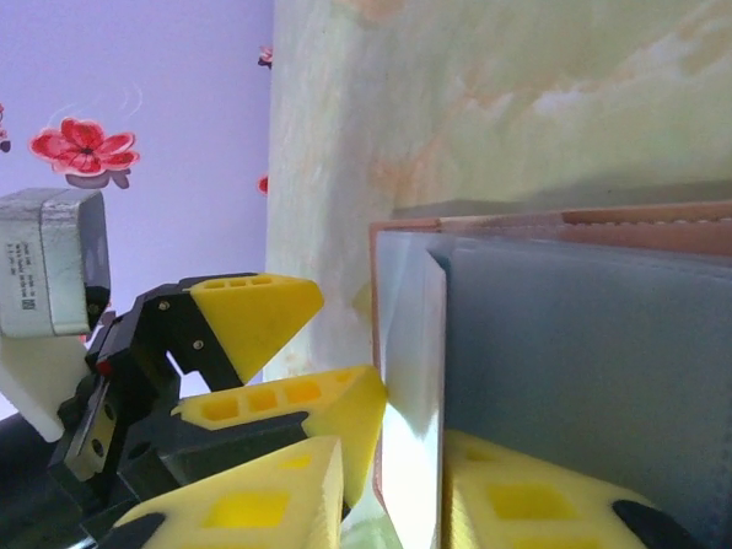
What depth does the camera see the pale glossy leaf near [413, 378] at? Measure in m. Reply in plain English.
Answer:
Along the camera's viewing axis, the pale glossy leaf near [413, 378] is 0.137 metres out.
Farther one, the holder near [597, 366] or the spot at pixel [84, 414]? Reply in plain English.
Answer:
Out of the holder near [597, 366] and the spot at pixel [84, 414], the one further from the camera is the spot at pixel [84, 414].
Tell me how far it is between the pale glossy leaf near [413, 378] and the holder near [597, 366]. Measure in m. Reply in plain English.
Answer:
The actual distance between the pale glossy leaf near [413, 378] and the holder near [597, 366] is close to 0.068 metres.
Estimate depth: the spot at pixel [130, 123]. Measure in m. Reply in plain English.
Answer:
The depth of the spot at pixel [130, 123] is 0.615 metres.
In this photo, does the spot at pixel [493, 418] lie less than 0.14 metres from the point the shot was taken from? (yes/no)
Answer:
Yes
